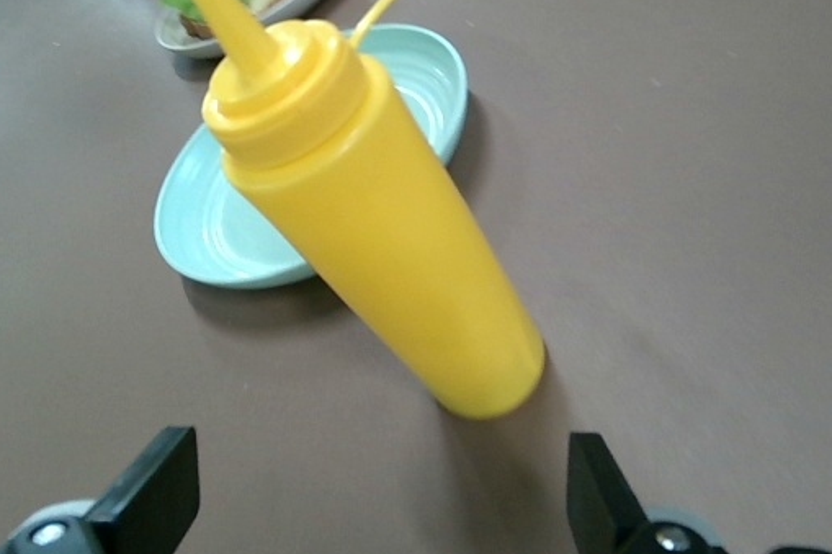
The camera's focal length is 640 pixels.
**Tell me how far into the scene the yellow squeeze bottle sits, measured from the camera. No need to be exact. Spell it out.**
one hundred thirty-nine millimetres

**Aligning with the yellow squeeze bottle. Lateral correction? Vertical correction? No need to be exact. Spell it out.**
left by twelve millimetres, up by seventy-seven millimetres

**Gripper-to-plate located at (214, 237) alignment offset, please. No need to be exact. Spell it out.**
left by one hundred nine millimetres, up by twenty-four millimetres

